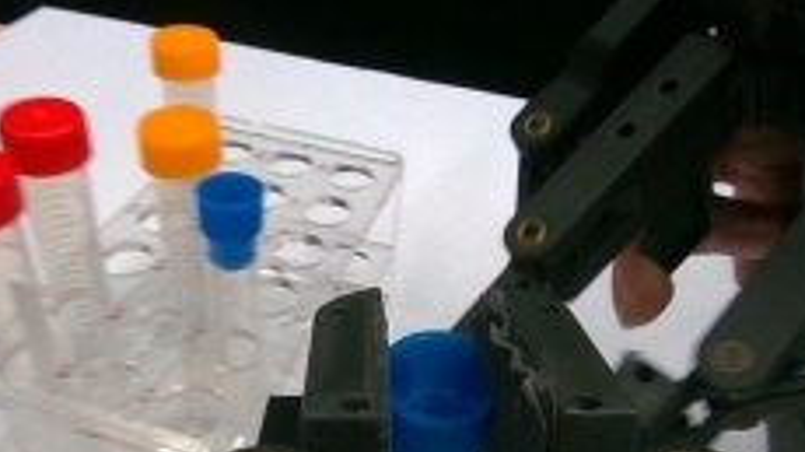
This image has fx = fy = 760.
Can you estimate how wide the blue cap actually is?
around 1.4 cm

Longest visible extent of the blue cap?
around 2.4 cm

